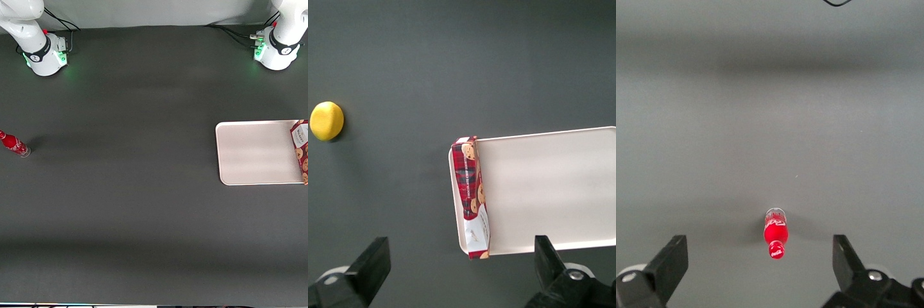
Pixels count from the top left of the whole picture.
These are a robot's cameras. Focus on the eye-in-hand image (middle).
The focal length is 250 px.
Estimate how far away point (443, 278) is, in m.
0.575
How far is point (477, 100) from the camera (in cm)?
51.4
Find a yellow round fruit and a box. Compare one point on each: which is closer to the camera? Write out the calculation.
Yellow round fruit: pixel (326, 121), depth ≈ 49.9 cm
Box: pixel (474, 195), depth ≈ 45.3 cm
Comparison: 45.3 < 49.9
Closer to the camera: box
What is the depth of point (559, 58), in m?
0.495
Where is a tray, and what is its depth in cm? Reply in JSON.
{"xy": [553, 186], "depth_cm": 53.0}
